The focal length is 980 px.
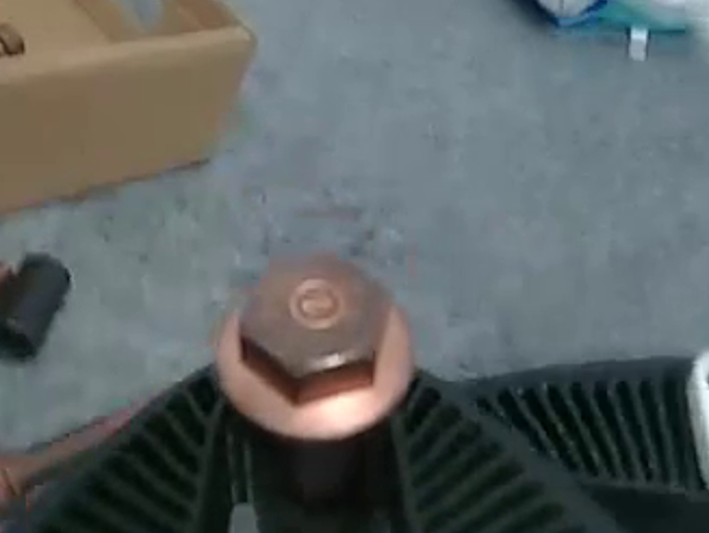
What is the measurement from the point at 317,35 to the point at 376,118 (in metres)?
0.074

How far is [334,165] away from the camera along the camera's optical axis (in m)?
0.439

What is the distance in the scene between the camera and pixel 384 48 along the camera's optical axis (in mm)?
533

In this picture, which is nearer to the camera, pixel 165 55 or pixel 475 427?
pixel 475 427

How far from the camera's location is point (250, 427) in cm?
11.0

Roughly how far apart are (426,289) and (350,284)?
0.290 meters

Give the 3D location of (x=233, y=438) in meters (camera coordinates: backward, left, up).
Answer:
(-0.114, 0.014, -0.020)

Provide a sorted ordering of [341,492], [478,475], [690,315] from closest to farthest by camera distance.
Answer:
[478,475]
[341,492]
[690,315]

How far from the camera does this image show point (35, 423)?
0.979ft

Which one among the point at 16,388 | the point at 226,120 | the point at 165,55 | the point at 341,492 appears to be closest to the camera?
the point at 341,492

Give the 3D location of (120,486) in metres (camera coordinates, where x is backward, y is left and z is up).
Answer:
(-0.097, 0.023, -0.021)

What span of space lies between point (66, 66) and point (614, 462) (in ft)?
0.792

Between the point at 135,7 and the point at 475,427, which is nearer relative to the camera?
the point at 475,427

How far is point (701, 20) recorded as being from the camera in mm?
708

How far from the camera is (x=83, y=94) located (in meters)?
0.339

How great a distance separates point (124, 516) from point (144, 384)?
231mm

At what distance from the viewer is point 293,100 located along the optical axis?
0.467 metres

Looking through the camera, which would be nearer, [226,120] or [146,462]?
[146,462]

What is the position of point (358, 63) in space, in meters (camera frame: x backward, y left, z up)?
(-0.512, -0.002, 0.107)

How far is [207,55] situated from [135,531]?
293mm

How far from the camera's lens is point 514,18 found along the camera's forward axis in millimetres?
622

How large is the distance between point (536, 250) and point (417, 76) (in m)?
0.134

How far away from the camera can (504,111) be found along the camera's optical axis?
527 millimetres
